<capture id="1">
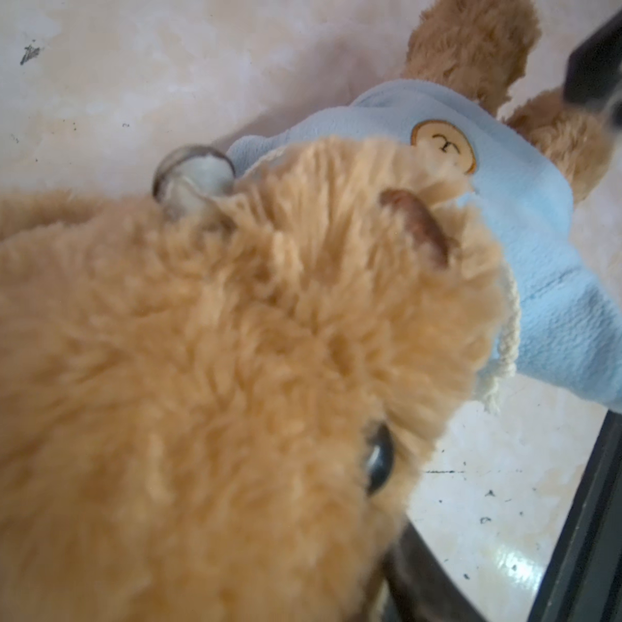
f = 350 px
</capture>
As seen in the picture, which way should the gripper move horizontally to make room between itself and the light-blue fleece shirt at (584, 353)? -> Left
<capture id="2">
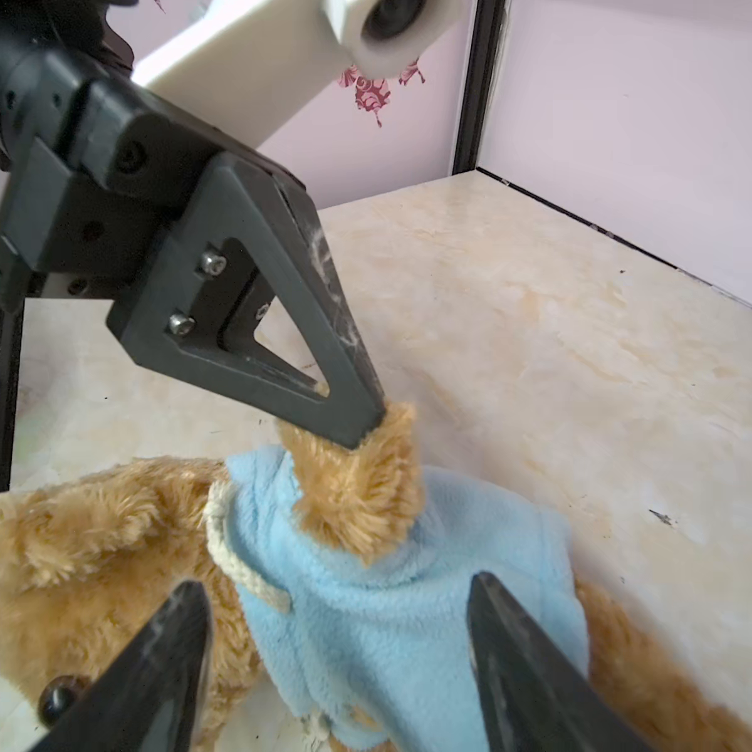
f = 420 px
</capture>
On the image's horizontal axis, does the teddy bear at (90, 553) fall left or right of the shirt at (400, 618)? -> Left
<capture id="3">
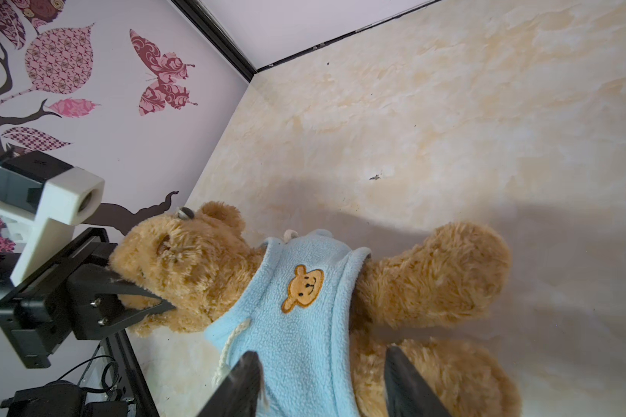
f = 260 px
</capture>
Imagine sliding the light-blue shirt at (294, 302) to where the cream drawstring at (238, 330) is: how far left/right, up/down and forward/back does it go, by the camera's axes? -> Left by 0.039 metres, down by 0.018 metres, back by 0.002 metres
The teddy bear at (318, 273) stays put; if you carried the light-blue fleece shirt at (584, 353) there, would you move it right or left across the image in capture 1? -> Left
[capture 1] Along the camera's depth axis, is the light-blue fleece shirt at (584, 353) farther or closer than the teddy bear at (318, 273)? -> Farther
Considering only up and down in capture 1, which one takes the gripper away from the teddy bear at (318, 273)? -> Down
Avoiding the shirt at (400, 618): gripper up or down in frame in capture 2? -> Up
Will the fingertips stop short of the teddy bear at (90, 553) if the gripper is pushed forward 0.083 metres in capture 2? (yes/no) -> No
